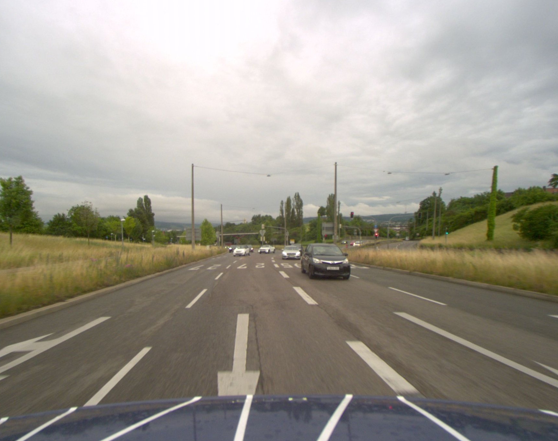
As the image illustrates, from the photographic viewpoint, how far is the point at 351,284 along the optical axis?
11707mm

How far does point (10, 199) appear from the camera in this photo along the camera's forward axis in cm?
1909

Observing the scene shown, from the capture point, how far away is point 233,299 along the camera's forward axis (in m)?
8.68

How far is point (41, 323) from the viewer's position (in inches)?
231

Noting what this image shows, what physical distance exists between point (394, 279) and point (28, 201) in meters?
24.5

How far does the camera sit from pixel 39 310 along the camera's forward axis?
6.47 metres

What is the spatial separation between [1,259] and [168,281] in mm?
9200

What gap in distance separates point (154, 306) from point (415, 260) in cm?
1476

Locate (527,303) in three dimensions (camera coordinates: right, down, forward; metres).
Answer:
(6.77, 2.34, 8.65)

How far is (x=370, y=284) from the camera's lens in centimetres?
1171

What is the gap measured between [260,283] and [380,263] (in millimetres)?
10838

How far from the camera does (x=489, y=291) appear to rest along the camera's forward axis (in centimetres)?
1059

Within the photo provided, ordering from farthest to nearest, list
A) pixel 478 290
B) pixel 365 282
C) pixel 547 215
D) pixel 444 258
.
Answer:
1. pixel 547 215
2. pixel 444 258
3. pixel 365 282
4. pixel 478 290

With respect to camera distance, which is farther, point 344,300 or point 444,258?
point 444,258

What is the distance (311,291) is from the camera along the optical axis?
9.87 m

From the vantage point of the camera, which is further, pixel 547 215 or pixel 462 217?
pixel 462 217

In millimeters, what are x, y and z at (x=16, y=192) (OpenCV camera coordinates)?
(-18949, -2006, 19573)

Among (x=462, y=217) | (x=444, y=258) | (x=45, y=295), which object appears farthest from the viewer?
(x=462, y=217)

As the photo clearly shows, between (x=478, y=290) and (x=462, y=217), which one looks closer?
(x=478, y=290)

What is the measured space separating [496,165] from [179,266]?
4384 cm

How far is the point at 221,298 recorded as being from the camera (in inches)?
347

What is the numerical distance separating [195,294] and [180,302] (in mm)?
1187

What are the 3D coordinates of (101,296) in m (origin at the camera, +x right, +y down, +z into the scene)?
(-5.79, 2.45, 8.82)
